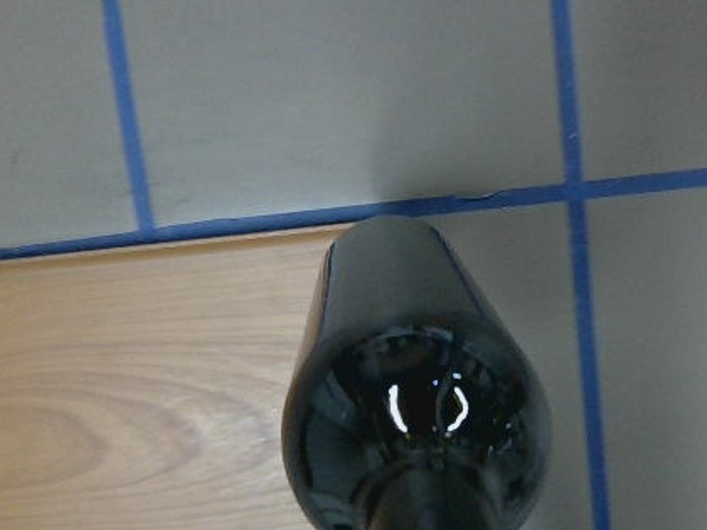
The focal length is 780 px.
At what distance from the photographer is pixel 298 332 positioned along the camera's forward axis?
1.499 ft

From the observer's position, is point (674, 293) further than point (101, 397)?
No

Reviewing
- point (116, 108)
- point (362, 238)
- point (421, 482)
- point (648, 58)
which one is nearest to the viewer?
point (421, 482)

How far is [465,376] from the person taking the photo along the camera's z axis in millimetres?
184

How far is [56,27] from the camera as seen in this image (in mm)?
458

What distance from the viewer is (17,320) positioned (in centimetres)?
47.2

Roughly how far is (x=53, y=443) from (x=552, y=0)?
15.26 inches

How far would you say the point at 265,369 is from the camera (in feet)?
1.510

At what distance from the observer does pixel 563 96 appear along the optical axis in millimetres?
434

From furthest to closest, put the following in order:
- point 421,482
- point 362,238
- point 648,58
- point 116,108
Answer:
1. point 116,108
2. point 648,58
3. point 362,238
4. point 421,482

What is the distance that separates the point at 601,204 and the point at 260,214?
0.637ft

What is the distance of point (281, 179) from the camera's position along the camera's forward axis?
0.453m

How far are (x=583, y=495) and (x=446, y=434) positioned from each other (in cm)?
31.2

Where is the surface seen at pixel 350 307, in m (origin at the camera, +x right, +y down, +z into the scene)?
(-0.001, 0.011, 0.211)

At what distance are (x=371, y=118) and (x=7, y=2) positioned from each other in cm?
21.6

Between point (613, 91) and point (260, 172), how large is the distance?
20.2cm

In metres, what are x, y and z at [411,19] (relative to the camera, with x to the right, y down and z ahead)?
(0.032, -0.135, 0.439)

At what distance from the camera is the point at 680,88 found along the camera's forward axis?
16.86 inches

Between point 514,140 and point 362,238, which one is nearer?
point 362,238

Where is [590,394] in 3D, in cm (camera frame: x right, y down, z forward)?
(13.7, 7.5, 44.5)

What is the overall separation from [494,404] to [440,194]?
0.887 ft

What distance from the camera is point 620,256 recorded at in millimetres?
438

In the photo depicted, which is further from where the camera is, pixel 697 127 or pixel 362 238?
pixel 697 127
